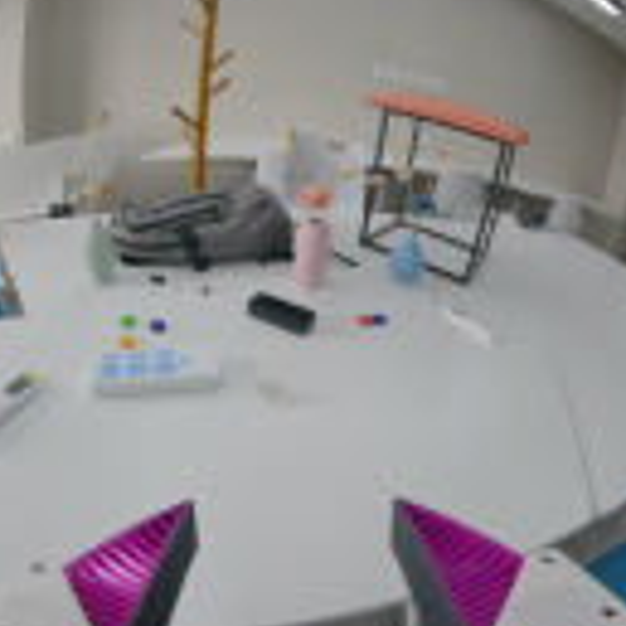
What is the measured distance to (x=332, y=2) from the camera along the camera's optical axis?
2.44m

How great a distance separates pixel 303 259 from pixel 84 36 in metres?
2.64

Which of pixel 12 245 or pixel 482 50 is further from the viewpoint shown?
pixel 482 50

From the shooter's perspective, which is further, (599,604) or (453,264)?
(453,264)

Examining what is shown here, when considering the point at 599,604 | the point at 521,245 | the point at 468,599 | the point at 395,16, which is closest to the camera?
the point at 599,604

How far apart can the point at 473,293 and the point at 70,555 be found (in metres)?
1.09

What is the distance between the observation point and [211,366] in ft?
2.15

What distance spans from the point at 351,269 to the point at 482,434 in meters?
0.61

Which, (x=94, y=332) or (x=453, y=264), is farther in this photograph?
(x=453, y=264)

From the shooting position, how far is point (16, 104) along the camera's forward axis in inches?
76.83

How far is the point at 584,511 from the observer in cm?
50.2

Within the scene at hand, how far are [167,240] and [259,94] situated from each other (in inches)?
89.17

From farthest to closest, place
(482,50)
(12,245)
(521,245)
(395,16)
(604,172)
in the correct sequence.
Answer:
(604,172) > (482,50) > (395,16) > (521,245) > (12,245)

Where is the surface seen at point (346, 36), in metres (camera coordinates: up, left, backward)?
(2.034, -0.265, -2.614)

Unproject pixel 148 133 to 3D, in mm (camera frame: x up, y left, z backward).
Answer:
(1297, 1147, -2662)

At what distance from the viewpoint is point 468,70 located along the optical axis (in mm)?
2914

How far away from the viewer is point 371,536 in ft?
1.51

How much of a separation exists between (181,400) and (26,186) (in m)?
1.55

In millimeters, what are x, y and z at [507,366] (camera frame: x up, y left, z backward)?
(-105, -408, -822)

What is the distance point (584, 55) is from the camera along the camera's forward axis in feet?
9.58

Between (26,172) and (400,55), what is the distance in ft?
8.75

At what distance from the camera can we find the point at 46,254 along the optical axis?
1022mm

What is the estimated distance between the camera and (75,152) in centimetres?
154.9
